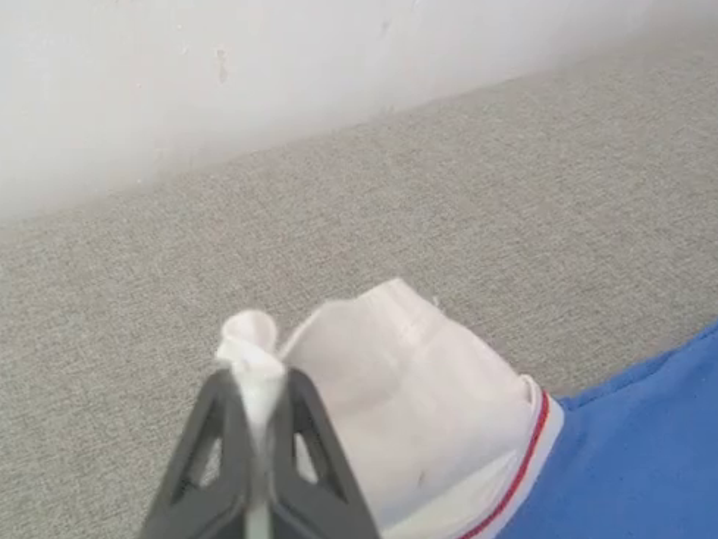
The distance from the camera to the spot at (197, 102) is 42.3 cm.
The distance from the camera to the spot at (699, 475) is 22.6 cm.
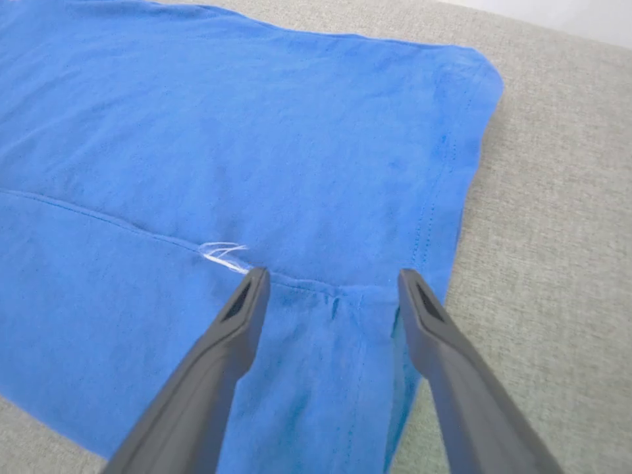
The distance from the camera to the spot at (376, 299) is 14.0 cm.
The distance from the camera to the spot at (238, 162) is 17.8 cm.
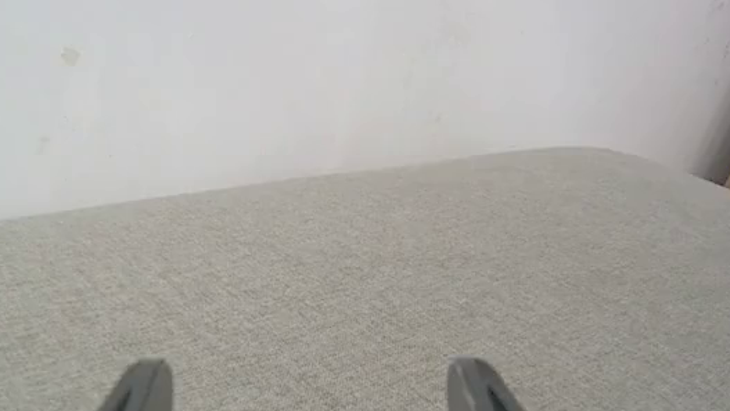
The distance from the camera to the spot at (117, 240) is 25.9 cm.
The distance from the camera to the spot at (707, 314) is 30.1 cm.
